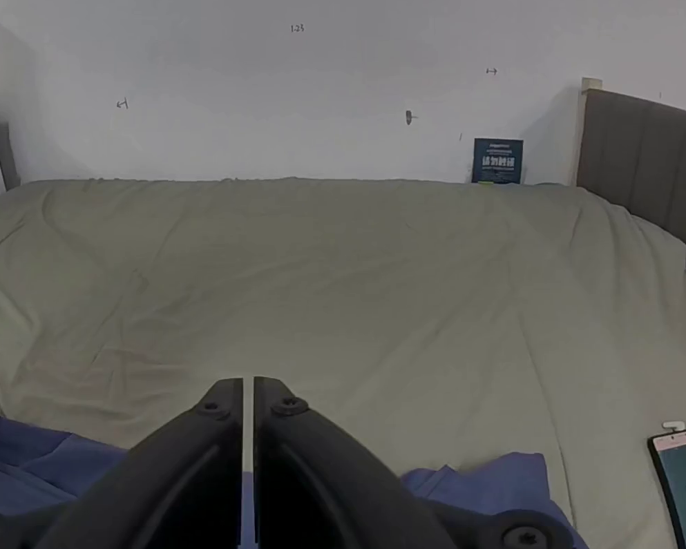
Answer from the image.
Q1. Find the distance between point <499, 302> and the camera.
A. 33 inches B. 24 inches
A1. B. 24 inches

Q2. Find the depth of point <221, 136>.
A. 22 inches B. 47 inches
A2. B. 47 inches

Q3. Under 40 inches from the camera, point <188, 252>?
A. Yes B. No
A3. A. Yes

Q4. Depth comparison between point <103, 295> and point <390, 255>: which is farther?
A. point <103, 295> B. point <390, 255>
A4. B. point <390, 255>

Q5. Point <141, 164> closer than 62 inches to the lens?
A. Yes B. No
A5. A. Yes

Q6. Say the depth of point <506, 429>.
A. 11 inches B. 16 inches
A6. B. 16 inches

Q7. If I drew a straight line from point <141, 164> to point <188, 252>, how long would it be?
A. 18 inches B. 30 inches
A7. B. 30 inches

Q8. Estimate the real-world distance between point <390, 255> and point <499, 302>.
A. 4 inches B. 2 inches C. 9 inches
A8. C. 9 inches

